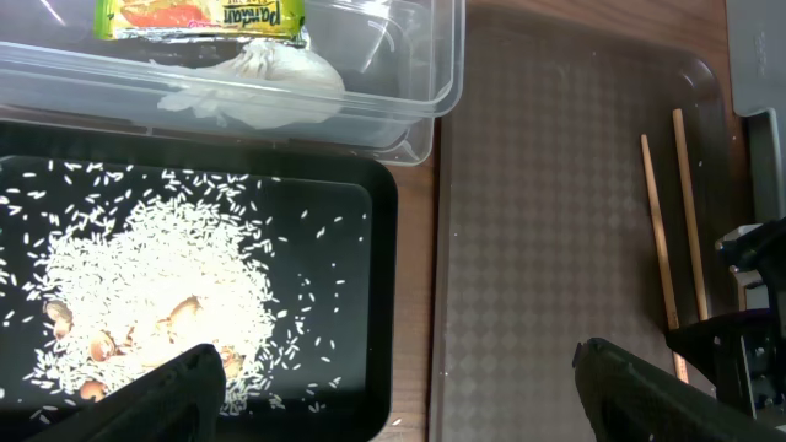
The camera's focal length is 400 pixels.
Q1. lateral/vertical alignment correction for the white paper at [265, 85]
Use meters.
A1. 0.068 to the left; 0.045 up

Q2. Report the depth value at the rice scraps at [146, 283]. Use meters. Digits only.
A2. 0.264

Q3. Side offset from my fingertips to the rice scraps at [146, 283] in meters?
A3. 0.166 to the left

